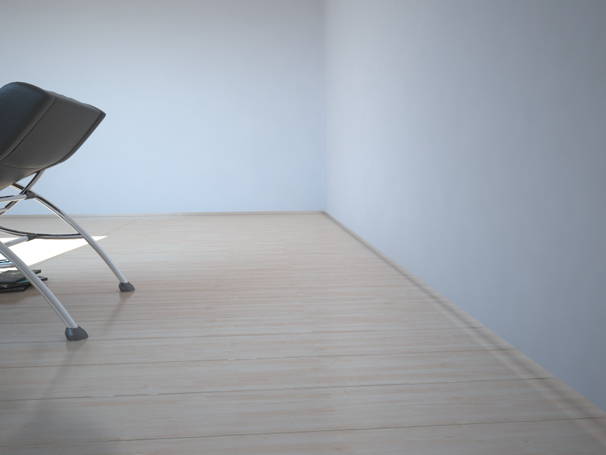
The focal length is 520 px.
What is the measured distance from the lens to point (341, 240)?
446cm

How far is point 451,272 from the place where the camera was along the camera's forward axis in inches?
91.2

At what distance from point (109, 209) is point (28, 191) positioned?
424cm

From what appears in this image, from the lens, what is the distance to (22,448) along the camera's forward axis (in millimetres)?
1216

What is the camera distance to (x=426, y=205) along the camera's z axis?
265 centimetres

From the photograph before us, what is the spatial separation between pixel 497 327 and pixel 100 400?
4.35ft

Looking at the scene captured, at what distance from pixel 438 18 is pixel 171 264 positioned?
217cm

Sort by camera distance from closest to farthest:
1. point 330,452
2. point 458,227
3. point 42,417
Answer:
point 330,452 → point 42,417 → point 458,227

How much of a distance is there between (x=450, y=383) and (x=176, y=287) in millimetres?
1670

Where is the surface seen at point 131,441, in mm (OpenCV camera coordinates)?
(-407, 506, 1246)

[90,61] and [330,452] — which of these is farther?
[90,61]

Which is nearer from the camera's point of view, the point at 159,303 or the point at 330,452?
the point at 330,452

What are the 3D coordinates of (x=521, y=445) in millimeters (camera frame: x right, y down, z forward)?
(506, 504, 1213)

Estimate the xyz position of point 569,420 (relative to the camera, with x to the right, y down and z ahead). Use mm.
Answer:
(675, 489, 1332)

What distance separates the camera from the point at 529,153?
1626 mm

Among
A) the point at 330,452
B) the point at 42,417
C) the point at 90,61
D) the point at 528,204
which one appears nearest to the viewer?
the point at 330,452

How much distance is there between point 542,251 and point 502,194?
0.32 meters

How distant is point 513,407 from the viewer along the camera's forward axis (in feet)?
4.61

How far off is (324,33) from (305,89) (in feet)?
2.37

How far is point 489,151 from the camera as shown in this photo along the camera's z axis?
191cm

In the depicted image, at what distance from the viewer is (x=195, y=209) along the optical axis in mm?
6770

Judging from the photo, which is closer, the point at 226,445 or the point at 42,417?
the point at 226,445

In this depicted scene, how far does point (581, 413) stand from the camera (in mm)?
1366
